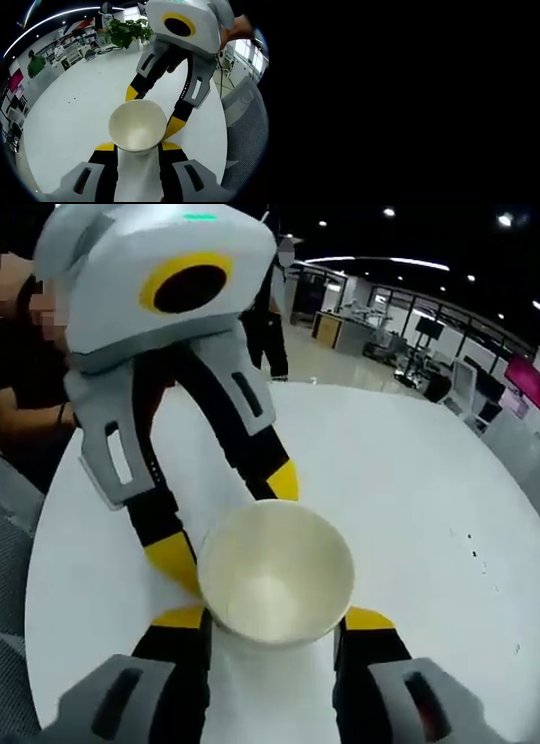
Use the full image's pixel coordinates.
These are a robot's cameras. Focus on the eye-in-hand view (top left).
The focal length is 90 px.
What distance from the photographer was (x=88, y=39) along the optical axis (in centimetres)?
346.4

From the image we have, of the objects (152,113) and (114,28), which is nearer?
(152,113)

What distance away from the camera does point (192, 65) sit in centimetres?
8.3

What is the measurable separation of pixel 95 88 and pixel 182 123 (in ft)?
1.183

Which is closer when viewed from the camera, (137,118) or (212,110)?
(137,118)

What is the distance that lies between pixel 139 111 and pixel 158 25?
0.366 feet

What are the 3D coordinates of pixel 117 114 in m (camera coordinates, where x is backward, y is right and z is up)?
(-0.122, -0.027, -0.019)

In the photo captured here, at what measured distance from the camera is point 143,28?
49.7 centimetres

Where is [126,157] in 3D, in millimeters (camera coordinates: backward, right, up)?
(-172, -23, -129)

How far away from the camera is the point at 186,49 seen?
0.264ft

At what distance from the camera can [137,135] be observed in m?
0.116

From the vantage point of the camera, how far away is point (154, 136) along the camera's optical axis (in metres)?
0.105

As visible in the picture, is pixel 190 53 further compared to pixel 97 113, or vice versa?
pixel 97 113

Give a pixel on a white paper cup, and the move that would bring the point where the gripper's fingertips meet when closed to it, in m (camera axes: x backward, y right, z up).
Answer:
(137, 126), offset (0.000, 0.004, 0.014)

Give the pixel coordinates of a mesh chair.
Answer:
[246,139]

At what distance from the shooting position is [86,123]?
0.795ft

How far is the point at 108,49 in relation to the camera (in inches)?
32.94

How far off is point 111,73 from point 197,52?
1.365 feet

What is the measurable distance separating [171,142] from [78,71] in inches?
28.07
